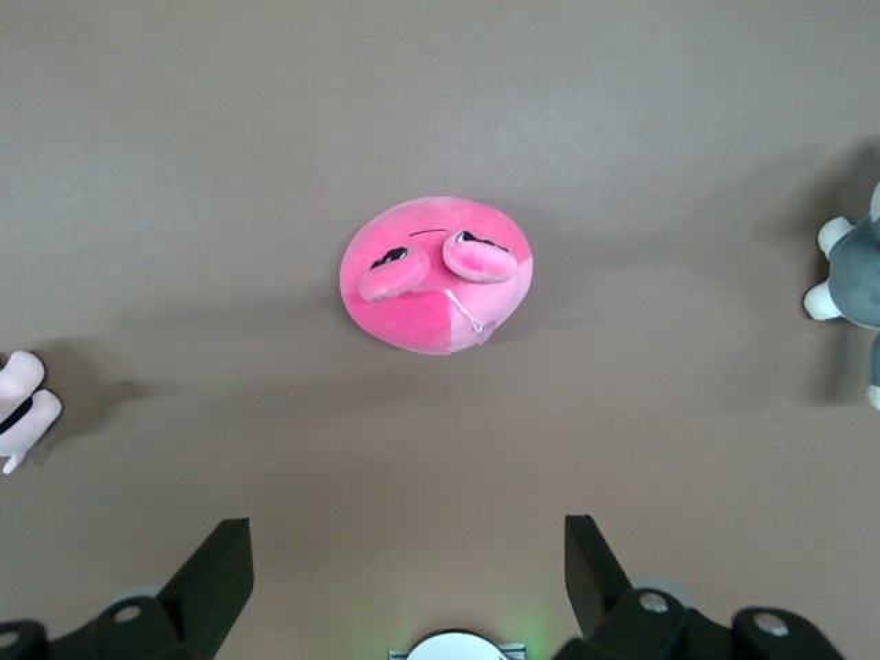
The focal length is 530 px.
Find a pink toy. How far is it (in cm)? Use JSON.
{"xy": [437, 275], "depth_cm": 45.2}
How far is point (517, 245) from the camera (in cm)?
51.3
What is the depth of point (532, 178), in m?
0.574
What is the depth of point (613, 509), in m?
0.658
